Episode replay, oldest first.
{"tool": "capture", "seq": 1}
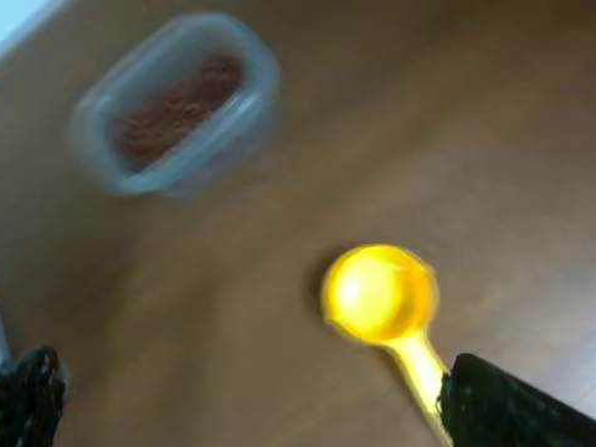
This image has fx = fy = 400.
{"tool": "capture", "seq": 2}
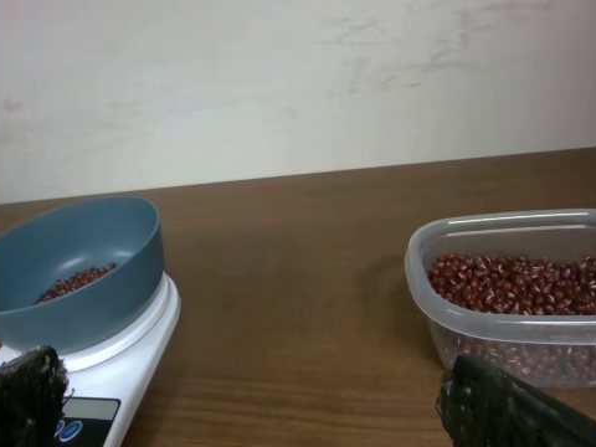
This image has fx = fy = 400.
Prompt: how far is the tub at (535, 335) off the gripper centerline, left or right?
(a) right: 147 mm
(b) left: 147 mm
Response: a

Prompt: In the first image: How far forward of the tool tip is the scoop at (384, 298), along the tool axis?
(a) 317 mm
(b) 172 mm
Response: b

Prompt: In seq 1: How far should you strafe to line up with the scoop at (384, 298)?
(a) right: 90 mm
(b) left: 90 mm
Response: a

